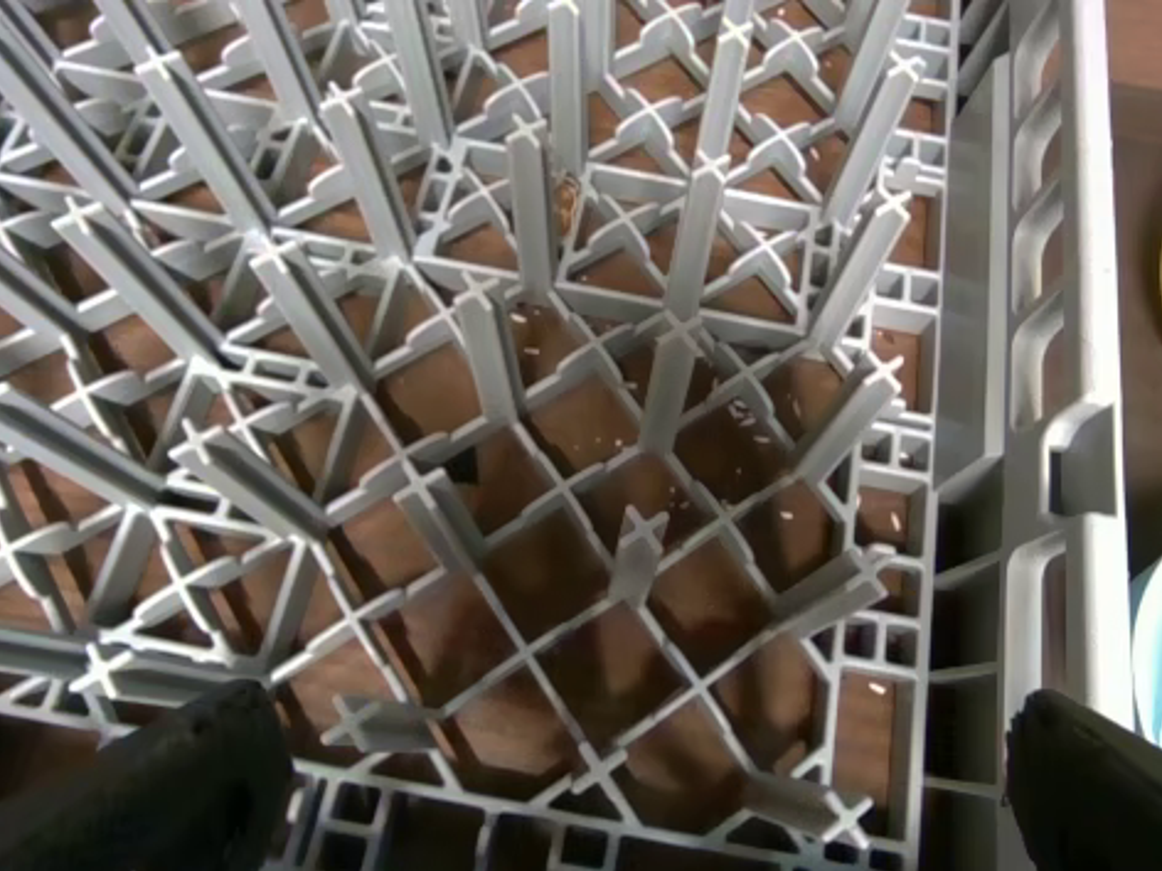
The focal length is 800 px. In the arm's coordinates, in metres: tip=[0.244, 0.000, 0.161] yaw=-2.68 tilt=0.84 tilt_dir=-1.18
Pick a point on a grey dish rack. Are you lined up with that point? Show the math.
Grey dish rack: at (112, 175)
Spot straight below the gripper: (599, 748)
Error right in the picture ~ -0.179 m
Error up in the picture ~ 0.187 m
Picture right, in the arm's axes = (cos(yaw), sin(yaw)) = (cos(-2.68), sin(-2.68)) = (-0.895, -0.445)
Picture up, in the arm's axes = (-sin(yaw), cos(yaw)) = (0.445, -0.895)
Move = error right * picture right + error up * picture up = -0.179 * (-0.895, -0.445) + 0.187 * (0.445, -0.895) = (0.243, -0.088) m
Target = tip + move = (0.244, 0.000) + (0.243, -0.088) = (0.487, -0.088) m
Distance to move = sqrt(0.243**2 + (-0.088)**2) = 0.258 m
Lined up (within 0.02 m)? 0.258 >= 0.02, so no
